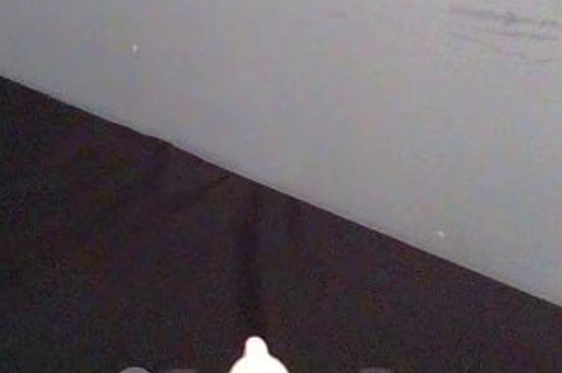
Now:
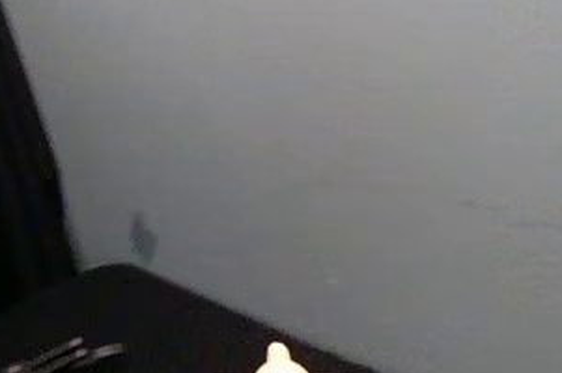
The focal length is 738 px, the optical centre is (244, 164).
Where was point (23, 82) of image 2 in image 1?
out of view
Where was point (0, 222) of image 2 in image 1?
out of view
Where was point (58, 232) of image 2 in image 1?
out of view
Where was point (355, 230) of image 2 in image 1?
out of view
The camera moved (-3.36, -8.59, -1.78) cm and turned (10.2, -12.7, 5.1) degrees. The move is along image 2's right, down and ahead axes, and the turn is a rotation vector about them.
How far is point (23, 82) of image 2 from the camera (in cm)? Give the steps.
Same point in image 1: out of view, so can't triangulate
Estimated depth ≈ 100.5 cm
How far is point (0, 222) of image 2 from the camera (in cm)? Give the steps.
Same point in image 1: out of view, so can't triangulate
Estimated depth ≈ 103.7 cm
